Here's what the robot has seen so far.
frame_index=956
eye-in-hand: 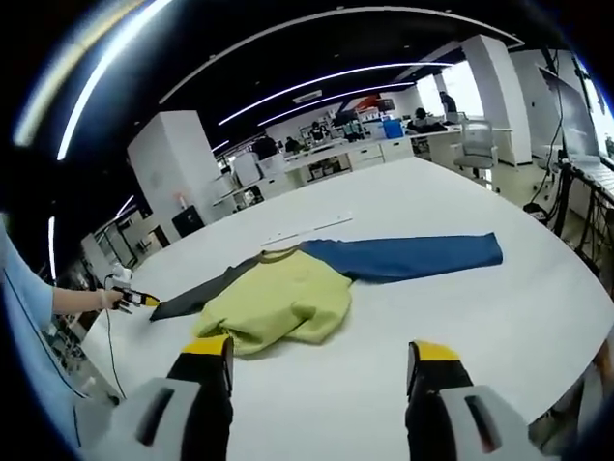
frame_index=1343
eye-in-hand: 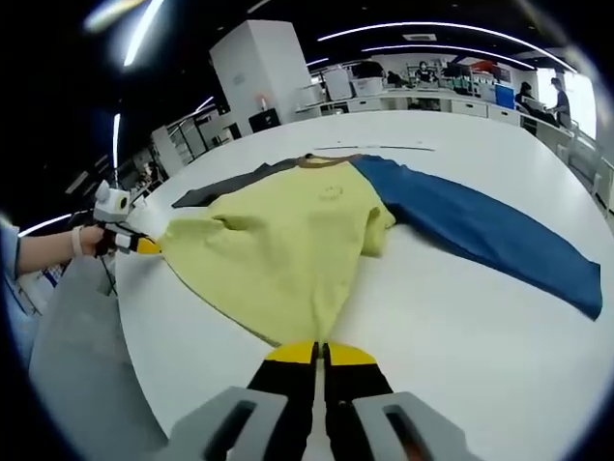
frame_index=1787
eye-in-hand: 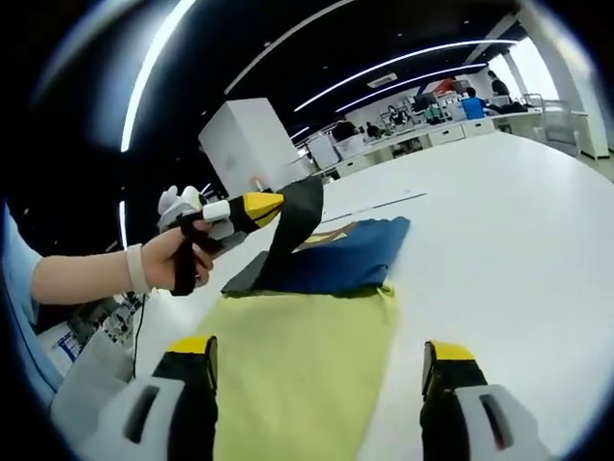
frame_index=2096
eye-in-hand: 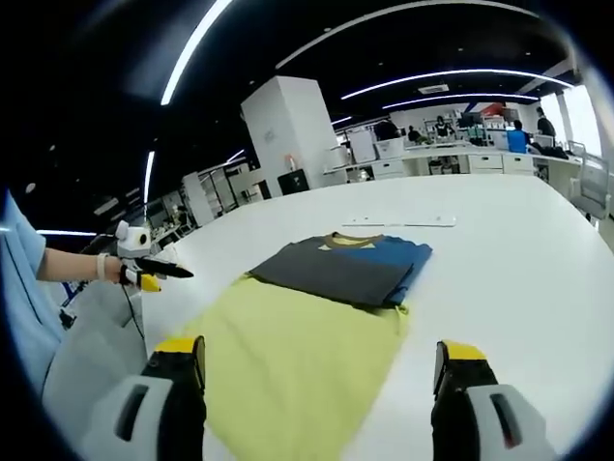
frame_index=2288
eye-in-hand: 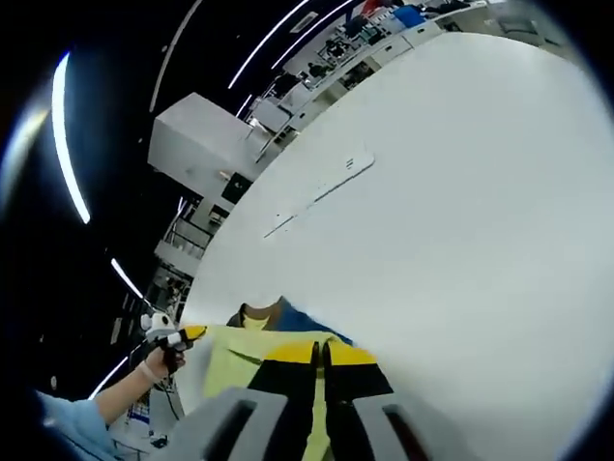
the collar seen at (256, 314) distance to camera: 27.4 centimeters
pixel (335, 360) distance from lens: 8.1 centimeters
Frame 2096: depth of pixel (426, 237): 34.9 centimeters
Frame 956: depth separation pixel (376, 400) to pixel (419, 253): 18.1 centimeters
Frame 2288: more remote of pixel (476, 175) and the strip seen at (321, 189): the strip seen at (321, 189)
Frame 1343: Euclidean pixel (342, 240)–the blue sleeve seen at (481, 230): 14.6 centimeters
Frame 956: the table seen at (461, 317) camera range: 19.1 centimeters
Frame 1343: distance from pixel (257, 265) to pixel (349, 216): 9.7 centimeters
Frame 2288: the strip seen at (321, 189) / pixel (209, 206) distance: 349.9 centimeters
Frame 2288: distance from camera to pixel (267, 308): 26.2 centimeters
